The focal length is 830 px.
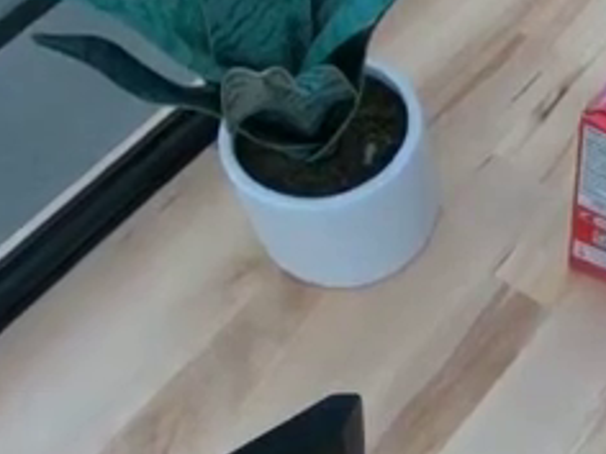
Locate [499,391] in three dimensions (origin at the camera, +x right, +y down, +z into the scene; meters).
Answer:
(0.094, 0.079, 0.388)

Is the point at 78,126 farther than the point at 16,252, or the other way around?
the point at 78,126

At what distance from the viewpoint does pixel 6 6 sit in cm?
210.1

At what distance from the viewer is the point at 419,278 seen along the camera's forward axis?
0.432 metres

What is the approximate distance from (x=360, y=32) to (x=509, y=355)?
0.558 feet

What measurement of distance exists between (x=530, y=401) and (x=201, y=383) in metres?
0.162

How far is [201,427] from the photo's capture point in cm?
41.2

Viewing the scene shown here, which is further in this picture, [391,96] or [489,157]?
[489,157]

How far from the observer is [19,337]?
46.2 cm

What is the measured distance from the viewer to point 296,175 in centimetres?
39.5

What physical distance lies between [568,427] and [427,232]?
4.94 inches

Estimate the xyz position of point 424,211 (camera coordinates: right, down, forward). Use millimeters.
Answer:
(63, -8, 423)

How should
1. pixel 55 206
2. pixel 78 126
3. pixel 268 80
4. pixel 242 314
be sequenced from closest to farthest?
pixel 268 80
pixel 242 314
pixel 55 206
pixel 78 126

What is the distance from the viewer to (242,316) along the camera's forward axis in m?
0.441

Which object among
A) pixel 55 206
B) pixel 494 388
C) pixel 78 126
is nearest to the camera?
pixel 494 388

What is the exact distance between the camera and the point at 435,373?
0.400 meters

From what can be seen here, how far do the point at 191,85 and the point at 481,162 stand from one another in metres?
0.184

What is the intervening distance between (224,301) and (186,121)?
0.119 metres

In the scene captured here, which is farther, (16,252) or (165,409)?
(16,252)

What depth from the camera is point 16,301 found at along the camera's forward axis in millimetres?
468

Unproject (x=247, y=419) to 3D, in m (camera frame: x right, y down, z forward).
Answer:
(-0.025, 0.093, 0.409)

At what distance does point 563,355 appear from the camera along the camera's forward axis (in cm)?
39.0

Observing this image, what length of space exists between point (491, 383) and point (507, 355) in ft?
0.055
